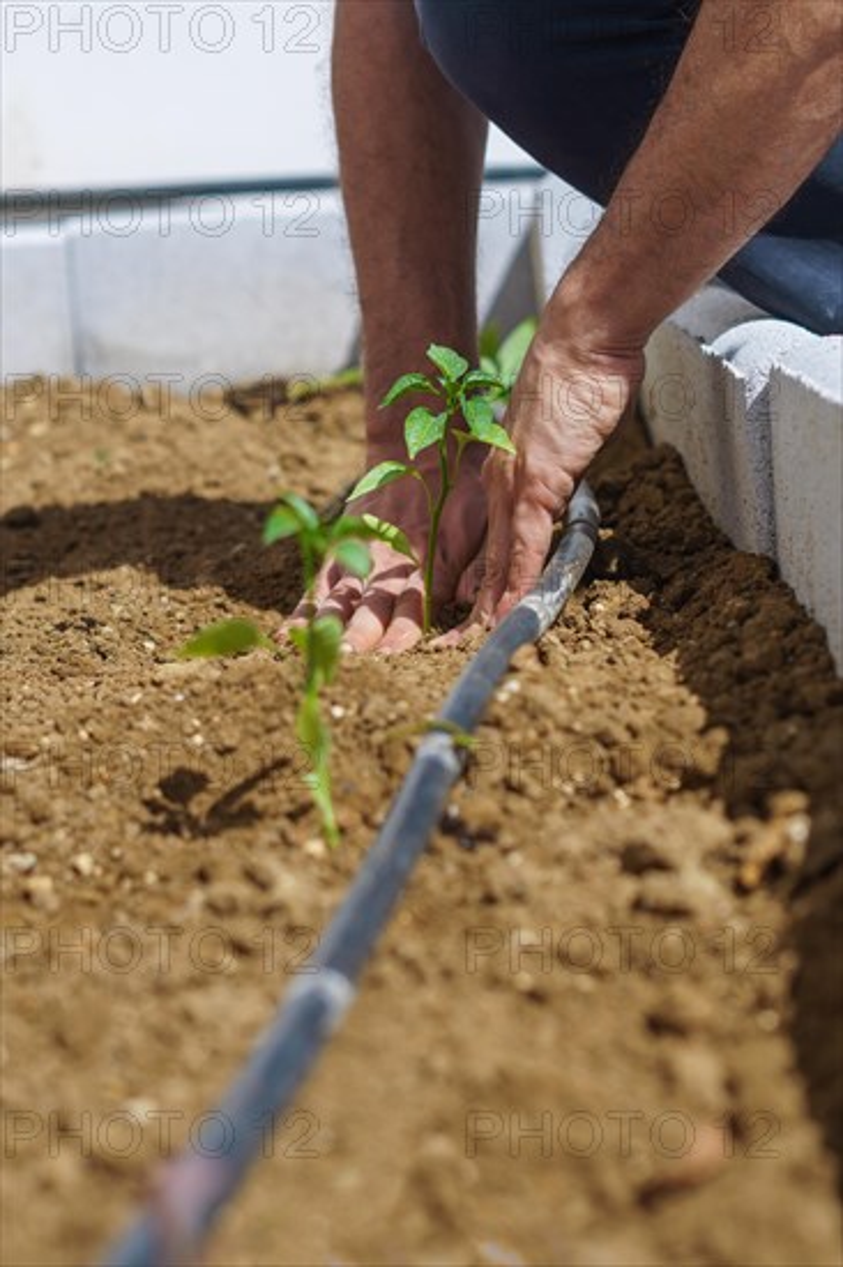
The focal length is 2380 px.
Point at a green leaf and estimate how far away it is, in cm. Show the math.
Pixel: (224, 641)
Edge pixels: (176, 653), (263, 634)
Size in the image = sqrt((263 - 176)**2 + (653 - 634)**2) = 89 px
Actual size ~ 4.2 cm
Distance from the camera = focal length * actual size / size in the image = 2380 * 4.2 / 89 = 112.3 cm
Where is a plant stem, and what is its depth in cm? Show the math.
Pixel: (434, 537)
Edge pixels: (424, 632), (445, 436)
Size in the image = sqrt((445 - 424)**2 + (632 - 436)**2) = 197 px
Actual size ~ 10.8 cm
Distance from the camera = focal length * actual size / size in the image = 2380 * 10.8 / 197 = 130.5 cm
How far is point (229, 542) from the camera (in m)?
1.66
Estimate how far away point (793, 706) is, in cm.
113.3
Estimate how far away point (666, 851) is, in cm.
105.5
